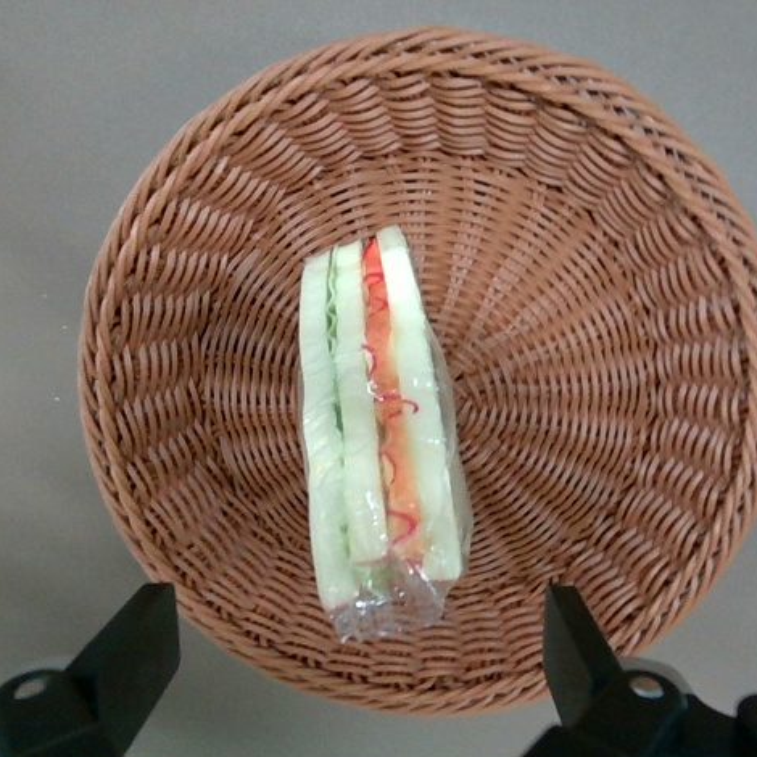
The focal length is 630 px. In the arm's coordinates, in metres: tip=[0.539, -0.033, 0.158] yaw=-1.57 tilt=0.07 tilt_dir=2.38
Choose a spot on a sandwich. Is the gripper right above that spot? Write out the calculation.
Sandwich: at (377, 429)
Going straight down, the gripper lands at: (377, 539)
Error right in the picture ≈ -0.002 m
Error up in the picture ≈ 0.028 m
Picture right, in the arm's axes = (cos(yaw), sin(yaw)) = (cos(-1.57), sin(-1.57)) = (0.001, -1.000)
Picture up, in the arm's axes = (-sin(yaw), cos(yaw)) = (1.000, 0.001)
Move = error right · picture right + error up · picture up = -0.002 · (0.001, -1.000) + 0.028 · (1.000, 0.001) = (0.028, 0.002) m
Target = tip + move = (0.539, -0.033) + (0.028, 0.002) = (0.567, -0.031) m
Length of the move = √(0.028² + 0.002²) = 0.028 m
Lined up (within 0.02 m)? 0.028 ≥ 0.02, so no
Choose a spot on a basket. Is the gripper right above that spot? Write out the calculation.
Basket: at (619, 324)
Going straight down, the gripper lands at: (377, 539)
Error right in the picture ≈ 0.101 m
Error up in the picture ≈ 0.056 m
Picture right, in the arm's axes = (cos(yaw), sin(yaw)) = (cos(-1.57), sin(-1.57)) = (0.001, -1.000)
Picture up, in the arm's axes = (-sin(yaw), cos(yaw)) = (1.000, 0.001)
Move = error right · picture right + error up · picture up = 0.101 · (0.001, -1.000) + 0.056 · (1.000, 0.001) = (0.056, -0.101) m
Target = tip + move = (0.539, -0.033) + (0.056, -0.101) = (0.595, -0.134) m
Length of the move = √(0.056² + (-0.101)²) = 0.115 m
Lined up (within 0.02 m)? 0.115 ≥ 0.02, so no
